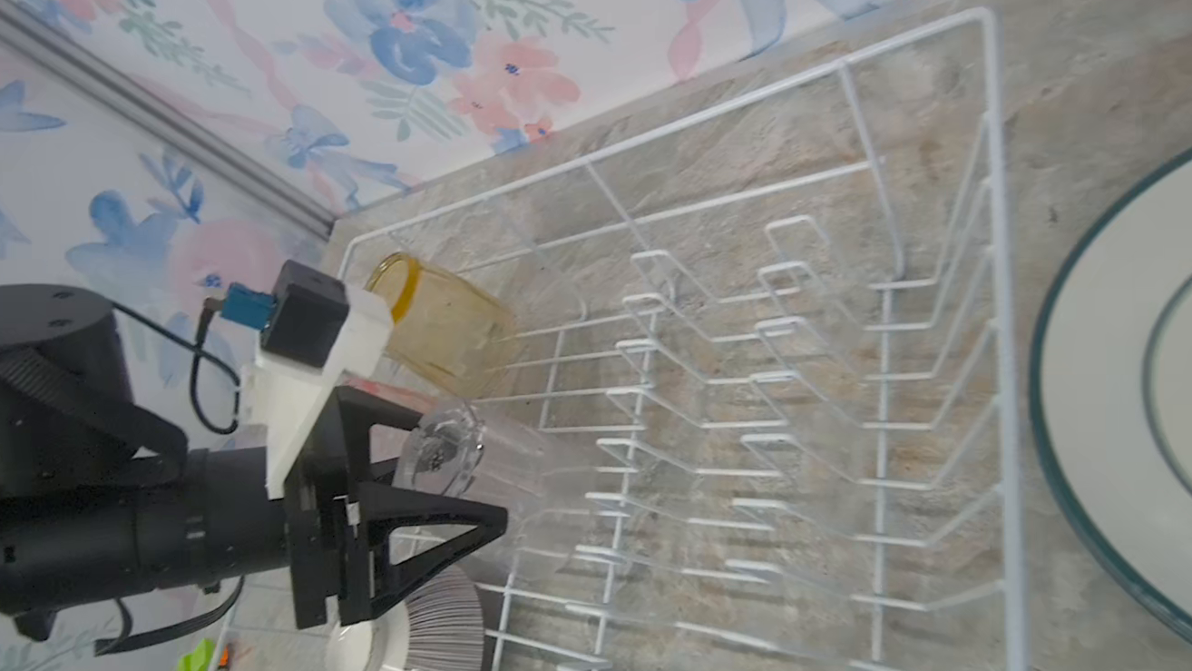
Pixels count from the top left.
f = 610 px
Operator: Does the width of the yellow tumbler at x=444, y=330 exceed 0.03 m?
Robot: yes
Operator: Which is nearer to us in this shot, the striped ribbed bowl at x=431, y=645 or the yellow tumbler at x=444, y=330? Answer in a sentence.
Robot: Depth-wise, of the striped ribbed bowl at x=431, y=645 and the yellow tumbler at x=444, y=330, the nearer is the striped ribbed bowl.
